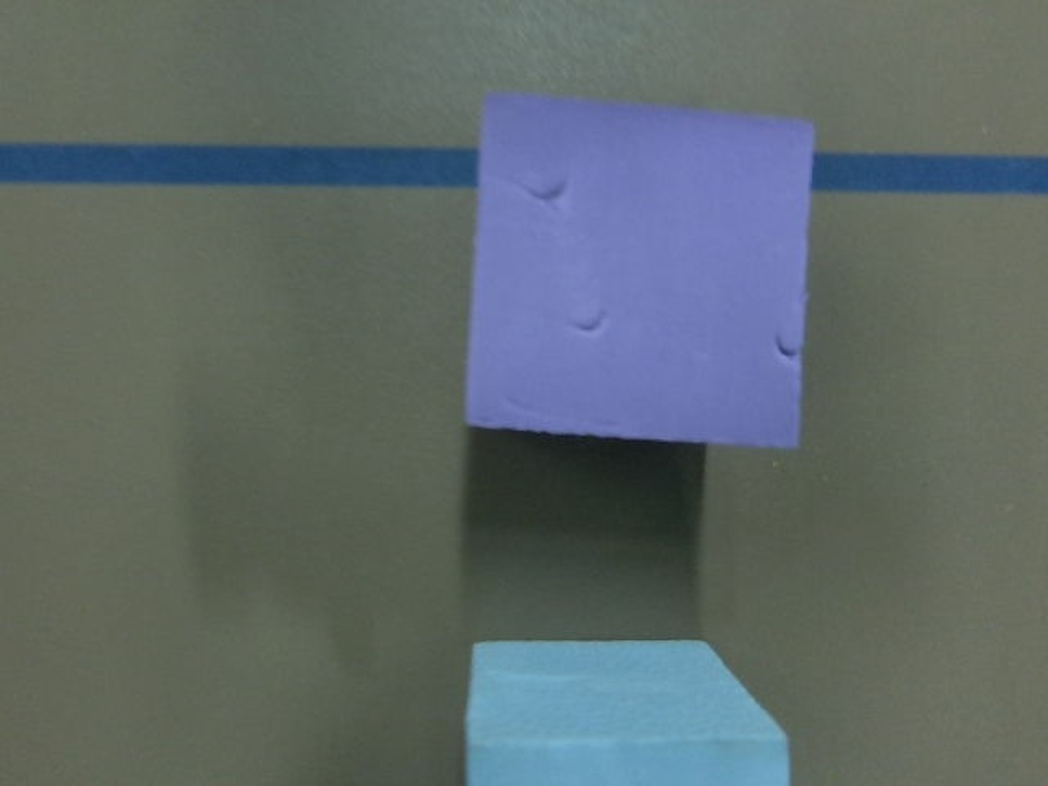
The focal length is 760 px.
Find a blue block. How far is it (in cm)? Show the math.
Pixel: (580, 713)
Edge pixels: (467, 713), (767, 713)
Apparent span = 767 - 467 = 300 px
Actual span ≈ 5.8 cm
Distance = focal length × actual span / apparent span = 760 × 5.8 / 300 = 14.7 cm
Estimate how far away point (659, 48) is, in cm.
19.7
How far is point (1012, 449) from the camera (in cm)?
19.9
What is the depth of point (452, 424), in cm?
19.4
